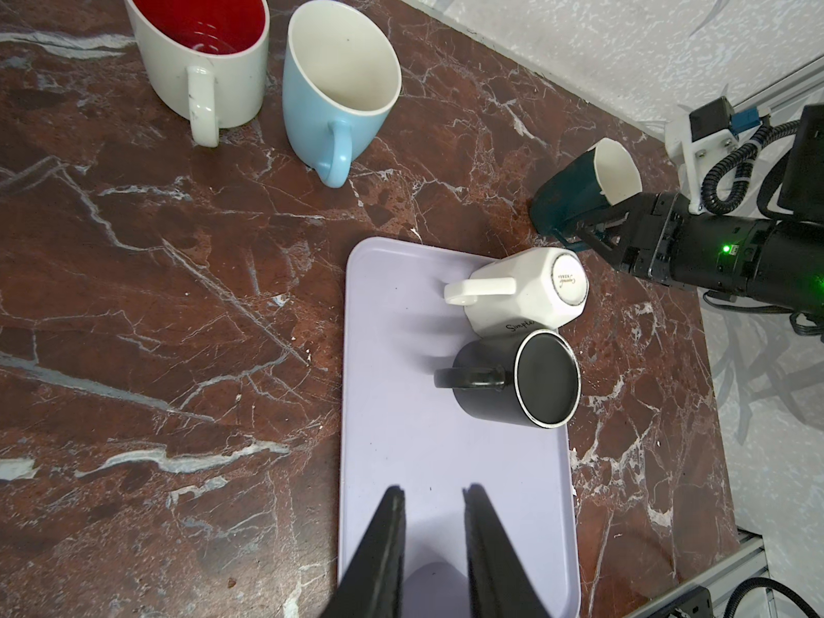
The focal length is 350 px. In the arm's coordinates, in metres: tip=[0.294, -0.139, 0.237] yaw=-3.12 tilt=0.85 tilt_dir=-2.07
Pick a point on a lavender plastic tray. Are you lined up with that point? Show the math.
Lavender plastic tray: at (425, 455)
Where the gripper would land if it went straight down: (296, 437)
Gap right in the picture ≈ 0.119 m
Gap up in the picture ≈ -0.022 m
Picture right, in the arm's axes = (cos(yaw), sin(yaw)) = (cos(-3.12), sin(-3.12)) = (-1.000, -0.022)
Picture up, in the arm's axes = (-sin(yaw), cos(yaw)) = (0.022, -1.000)
Move = gap right × picture right + gap up × picture up = 0.119 × (-1.000, -0.022) + (-0.022) × (0.022, -1.000) = (-0.119, 0.019) m
Goal = tip + move = (0.294, -0.139) + (-0.119, 0.019) = (0.175, -0.120) m
Length of the move = √((-0.119)² + 0.019²) = 0.121 m
Lined up (within 0.02 m)? 0.121 ≥ 0.02, so no
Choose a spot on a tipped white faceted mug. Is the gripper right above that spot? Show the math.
Tipped white faceted mug: at (521, 291)
Where the gripper would land if it went straight down: (296, 437)
Gap right in the picture ≈ 0.168 m
Gap up in the picture ≈ 0.114 m
Picture right, in the arm's axes = (cos(yaw), sin(yaw)) = (cos(-3.12), sin(-3.12)) = (-1.000, -0.022)
Picture up, in the arm's axes = (-sin(yaw), cos(yaw)) = (0.022, -1.000)
Move = gap right × picture right + gap up × picture up = 0.168 × (-1.000, -0.022) + 0.114 × (0.022, -1.000) = (-0.165, -0.118) m
Goal = tip + move = (0.294, -0.139) + (-0.165, -0.118) = (0.129, -0.257) m
Length of the move = √((-0.165)² + (-0.118)²) = 0.203 m
Lined up (within 0.02 m)? 0.203 ≥ 0.02, so no
